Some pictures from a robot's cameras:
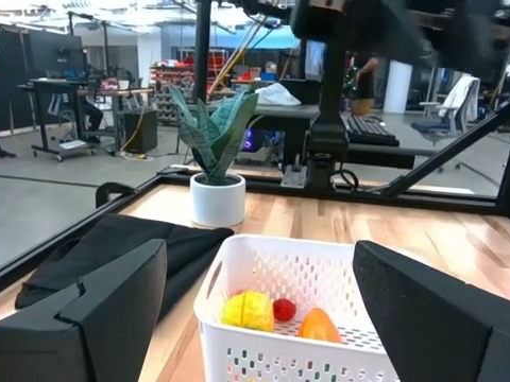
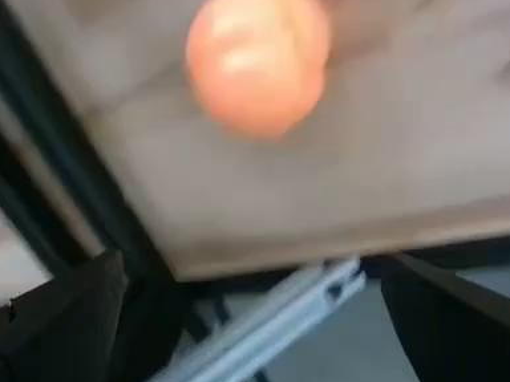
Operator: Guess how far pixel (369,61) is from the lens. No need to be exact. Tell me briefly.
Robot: About 19 cm.
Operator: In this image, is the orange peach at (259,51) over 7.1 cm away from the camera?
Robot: yes
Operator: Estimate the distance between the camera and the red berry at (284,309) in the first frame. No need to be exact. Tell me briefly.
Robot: 40 cm, roughly.
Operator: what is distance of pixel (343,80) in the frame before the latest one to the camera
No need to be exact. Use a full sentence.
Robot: The camera is 66 cm from pixel (343,80) in the frame before the latest one.
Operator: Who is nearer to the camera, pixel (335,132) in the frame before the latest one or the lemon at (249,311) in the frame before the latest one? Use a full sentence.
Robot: The lemon at (249,311) in the frame before the latest one is closer.
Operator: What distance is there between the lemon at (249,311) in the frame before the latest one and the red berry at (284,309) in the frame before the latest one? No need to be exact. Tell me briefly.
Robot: Around 8 cm.
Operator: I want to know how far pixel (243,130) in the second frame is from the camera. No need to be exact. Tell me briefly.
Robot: The depth is 17 cm.
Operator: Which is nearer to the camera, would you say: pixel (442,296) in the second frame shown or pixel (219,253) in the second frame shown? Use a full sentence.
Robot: The closer one is pixel (442,296) in the second frame shown.
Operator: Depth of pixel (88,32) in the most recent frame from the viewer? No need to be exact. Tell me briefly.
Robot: 20 cm, roughly.
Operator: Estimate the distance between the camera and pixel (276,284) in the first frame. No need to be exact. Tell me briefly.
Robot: I'd estimate 41 cm.
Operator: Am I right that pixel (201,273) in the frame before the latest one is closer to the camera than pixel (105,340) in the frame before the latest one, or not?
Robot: no
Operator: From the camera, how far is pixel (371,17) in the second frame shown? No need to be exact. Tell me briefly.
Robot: 18 cm from the camera.
